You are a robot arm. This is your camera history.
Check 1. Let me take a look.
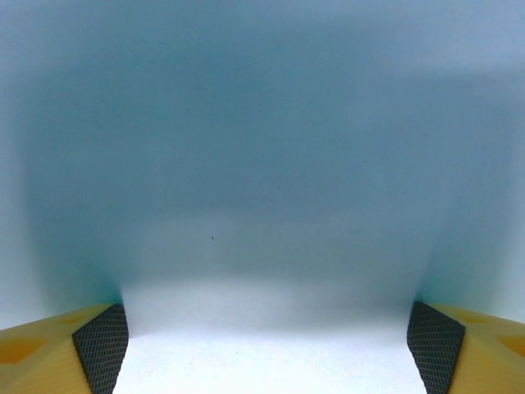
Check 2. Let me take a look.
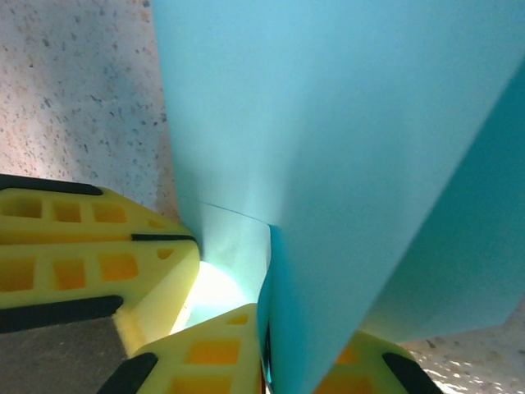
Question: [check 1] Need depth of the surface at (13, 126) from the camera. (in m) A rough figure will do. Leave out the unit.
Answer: 0.08

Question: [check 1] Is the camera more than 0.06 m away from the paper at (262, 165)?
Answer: Yes.

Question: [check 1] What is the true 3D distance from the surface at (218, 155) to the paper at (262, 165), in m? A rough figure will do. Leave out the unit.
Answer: 0.01

